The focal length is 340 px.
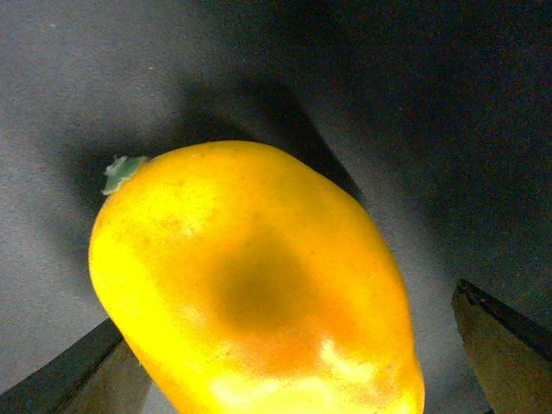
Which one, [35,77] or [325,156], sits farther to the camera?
[325,156]

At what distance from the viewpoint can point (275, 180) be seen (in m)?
0.071

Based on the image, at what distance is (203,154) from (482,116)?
0.097 meters

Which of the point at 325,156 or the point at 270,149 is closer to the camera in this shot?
the point at 270,149

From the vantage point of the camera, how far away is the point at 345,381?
6.9 cm

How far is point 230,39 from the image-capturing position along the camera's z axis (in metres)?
0.090

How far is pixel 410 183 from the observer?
0.119m

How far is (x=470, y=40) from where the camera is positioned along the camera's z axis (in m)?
0.104

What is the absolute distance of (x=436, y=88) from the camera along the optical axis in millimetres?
108

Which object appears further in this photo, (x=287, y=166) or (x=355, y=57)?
(x=355, y=57)

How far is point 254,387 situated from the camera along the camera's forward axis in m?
0.065

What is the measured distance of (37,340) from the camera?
112 millimetres

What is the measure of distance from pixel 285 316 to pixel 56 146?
75 mm

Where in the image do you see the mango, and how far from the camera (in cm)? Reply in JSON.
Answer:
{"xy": [258, 293], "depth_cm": 6.7}

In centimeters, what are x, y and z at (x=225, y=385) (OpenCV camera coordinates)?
(-1.0, 3.3, 6.5)

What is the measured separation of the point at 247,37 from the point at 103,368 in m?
0.085

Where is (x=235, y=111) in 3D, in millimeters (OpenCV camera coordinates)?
(-12, -28, 97)
